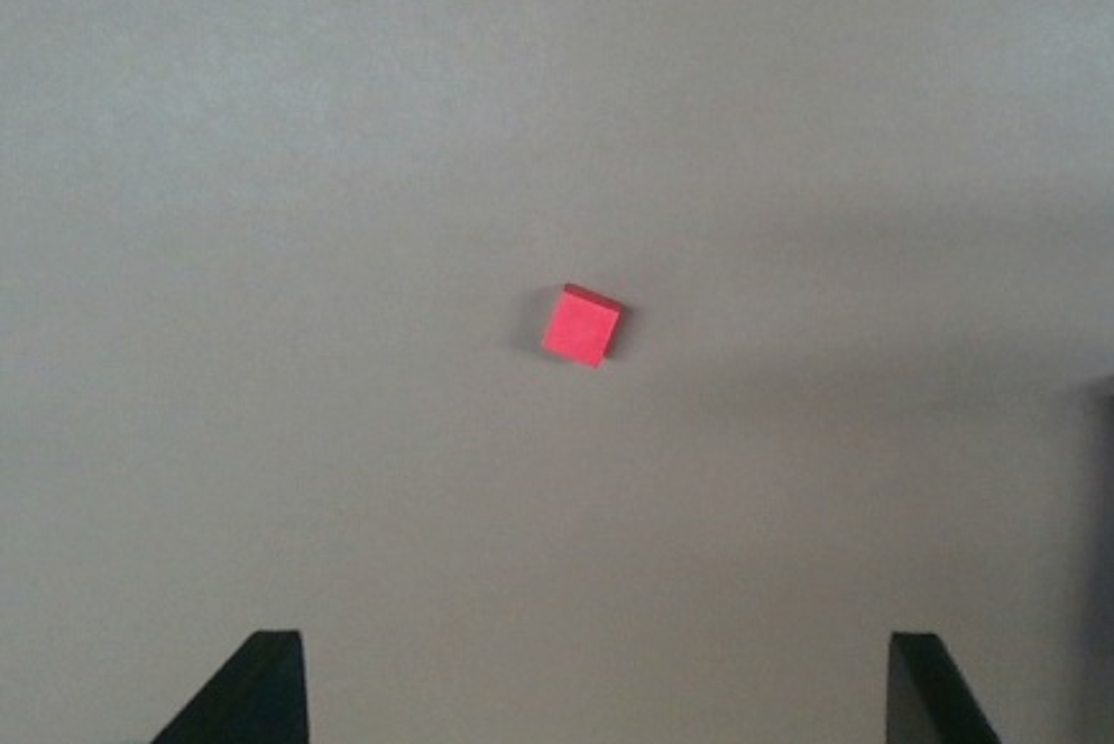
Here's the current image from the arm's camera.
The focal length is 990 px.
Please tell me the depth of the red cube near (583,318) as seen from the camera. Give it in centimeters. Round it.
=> roughly 57 centimeters
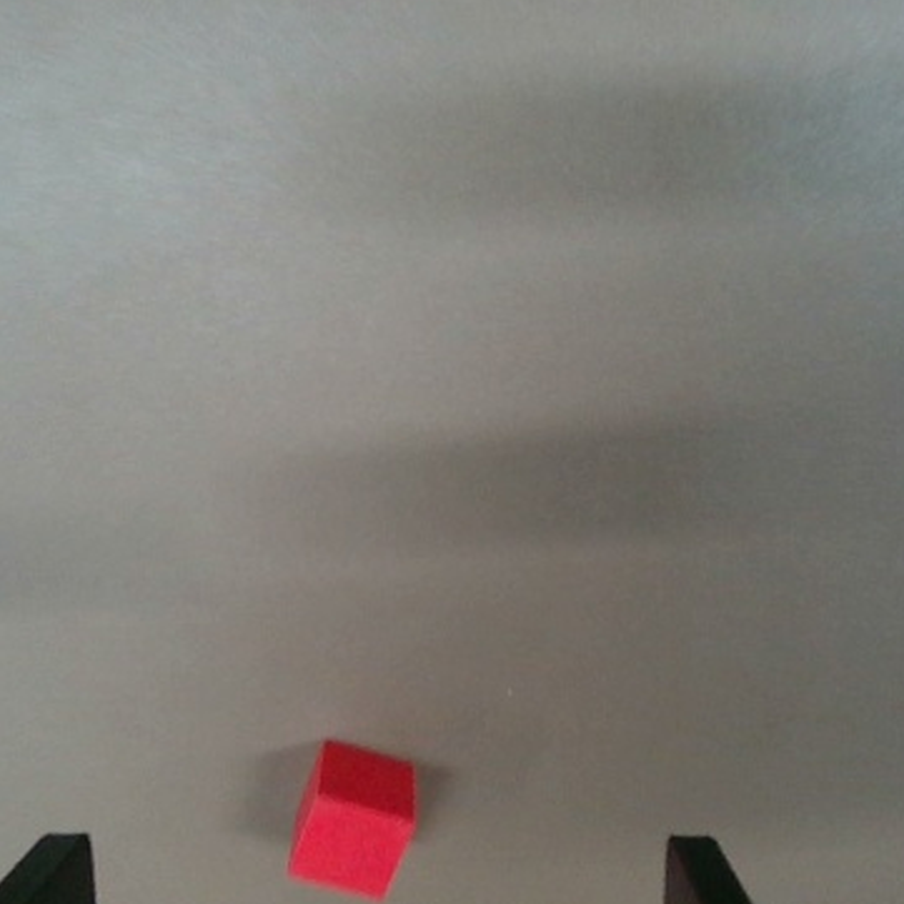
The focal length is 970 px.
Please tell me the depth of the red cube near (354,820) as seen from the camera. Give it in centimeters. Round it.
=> roughly 32 centimeters
